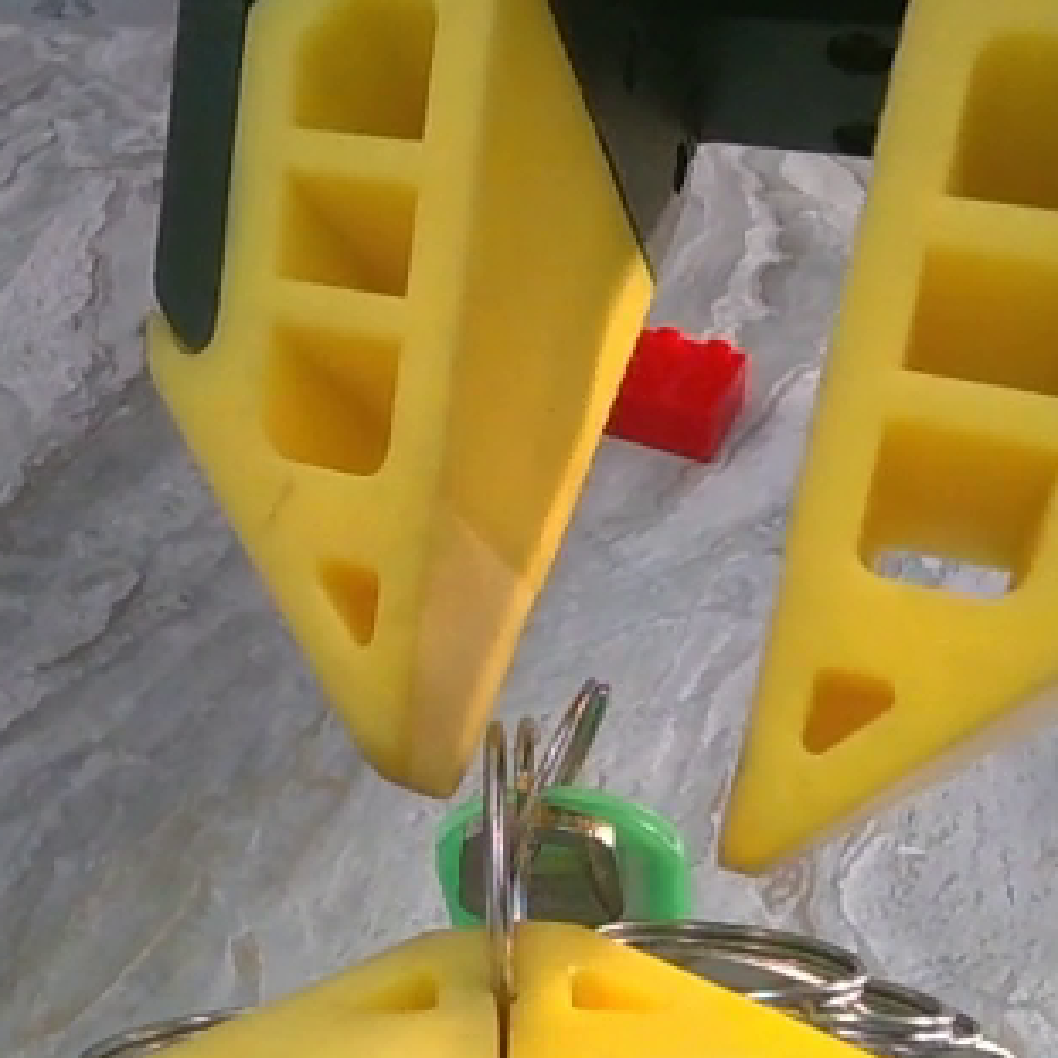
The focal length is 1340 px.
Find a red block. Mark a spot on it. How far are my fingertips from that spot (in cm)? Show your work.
Where the fingertips would meet: pixel (494, 1007), depth ≈ 9.3 cm
Red block: pixel (682, 392), depth ≈ 39.2 cm
Forward = object depth - fingertip depth = 39.2 - 9.3 = 29.9 cm
Right of the fingertips ≈ 5.9 cm
Down from the fingertips ≈ -6.8 cm
Distance = sqrt(forward^2 + right^2 + down^2) = sqrt(29.9^2 + 5.9^2 + (-6.8)^2) = 31.2 cm
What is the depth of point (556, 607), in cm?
35.8
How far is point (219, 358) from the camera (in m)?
0.10
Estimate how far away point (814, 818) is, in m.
0.09
